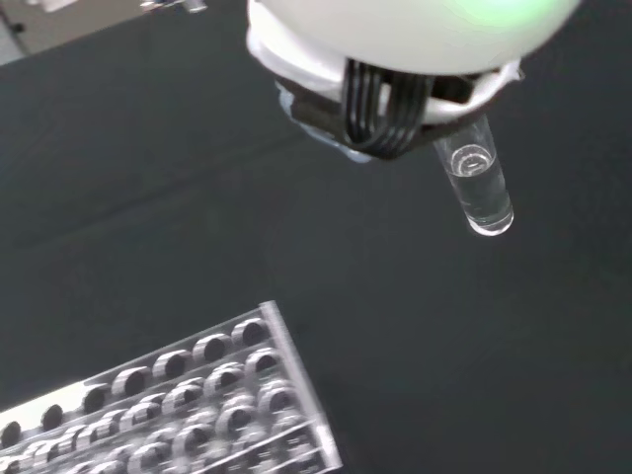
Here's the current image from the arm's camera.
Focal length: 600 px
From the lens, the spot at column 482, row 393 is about 38.6 cm away.
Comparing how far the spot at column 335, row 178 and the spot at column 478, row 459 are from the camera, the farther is the spot at column 335, row 178.
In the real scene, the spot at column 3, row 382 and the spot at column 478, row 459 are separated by 33.3 cm, point to point.
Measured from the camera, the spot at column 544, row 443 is 36.0 cm away.
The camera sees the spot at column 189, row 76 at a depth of 66.4 cm.
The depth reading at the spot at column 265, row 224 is 50.6 cm.
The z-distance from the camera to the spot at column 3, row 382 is 44.0 cm.
